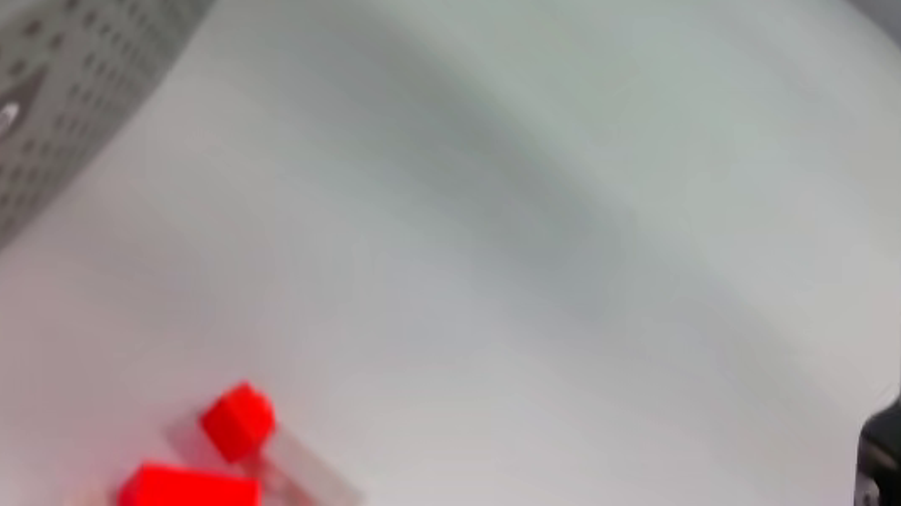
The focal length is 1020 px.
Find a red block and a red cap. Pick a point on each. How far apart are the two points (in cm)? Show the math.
Red block: pixel (184, 493), depth ~ 25.7 cm
Red cap: pixel (238, 419), depth ~ 27.7 cm
Difference across the image ~ 1.5 cm
Depth difference = 27.7 - 25.7 = 2.0 cm
Distance = sqrt(difference across the image**2 + depth difference**2) = sqrt(1.5**2 + 2.0**2) = 2.5 cm
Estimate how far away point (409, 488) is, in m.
0.308
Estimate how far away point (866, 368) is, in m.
0.487
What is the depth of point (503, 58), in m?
0.478
